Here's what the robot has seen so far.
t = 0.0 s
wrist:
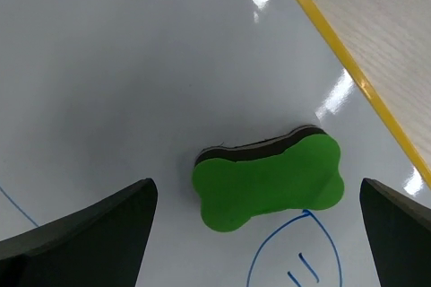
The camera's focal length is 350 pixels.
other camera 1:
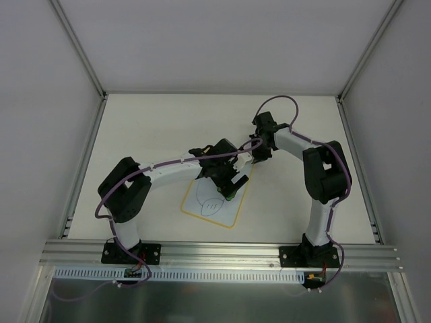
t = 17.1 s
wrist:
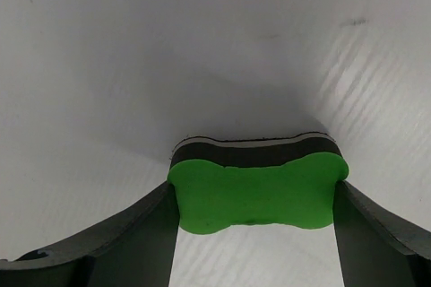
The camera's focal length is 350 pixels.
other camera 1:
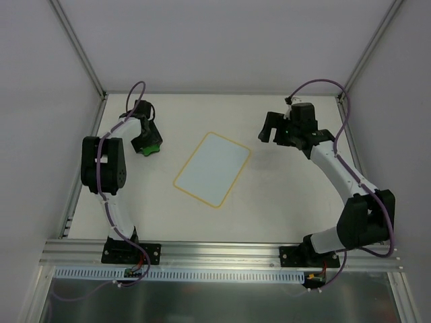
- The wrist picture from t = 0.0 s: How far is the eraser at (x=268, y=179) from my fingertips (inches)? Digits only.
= 1.0
